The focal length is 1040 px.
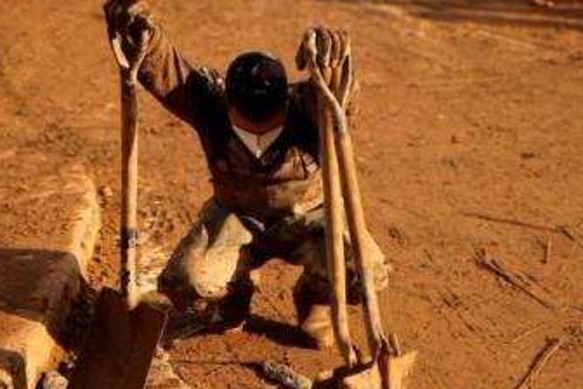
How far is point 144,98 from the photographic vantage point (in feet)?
25.5

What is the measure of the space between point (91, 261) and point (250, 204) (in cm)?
121

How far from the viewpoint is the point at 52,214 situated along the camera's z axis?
16.3ft

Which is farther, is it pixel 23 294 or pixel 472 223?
pixel 472 223

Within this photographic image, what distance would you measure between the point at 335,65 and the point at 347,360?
2.99 ft

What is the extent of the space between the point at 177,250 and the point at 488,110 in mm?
4157

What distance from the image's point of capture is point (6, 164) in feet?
19.0

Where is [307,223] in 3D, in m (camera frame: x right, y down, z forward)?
(0.06, 0.11, 3.98)

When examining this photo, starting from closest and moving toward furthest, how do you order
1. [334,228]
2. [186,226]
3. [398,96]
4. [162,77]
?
[334,228], [162,77], [186,226], [398,96]

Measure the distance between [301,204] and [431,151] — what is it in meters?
2.78

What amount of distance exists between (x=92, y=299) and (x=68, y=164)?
1467 mm

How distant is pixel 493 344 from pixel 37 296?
6.05 feet

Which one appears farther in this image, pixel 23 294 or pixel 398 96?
pixel 398 96

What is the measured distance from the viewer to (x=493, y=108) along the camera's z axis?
25.2 ft

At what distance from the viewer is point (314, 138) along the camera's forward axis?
3.84 meters

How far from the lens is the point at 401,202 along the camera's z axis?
18.8ft

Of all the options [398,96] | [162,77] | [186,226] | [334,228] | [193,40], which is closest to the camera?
[334,228]

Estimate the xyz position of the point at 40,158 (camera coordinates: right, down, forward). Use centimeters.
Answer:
(-146, -21, 596)

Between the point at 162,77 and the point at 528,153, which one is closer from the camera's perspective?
the point at 162,77

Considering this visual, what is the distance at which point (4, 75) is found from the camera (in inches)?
331

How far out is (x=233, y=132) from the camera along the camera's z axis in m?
3.86

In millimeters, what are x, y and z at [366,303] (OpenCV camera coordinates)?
(226, 327, 3138)

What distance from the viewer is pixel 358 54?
922cm
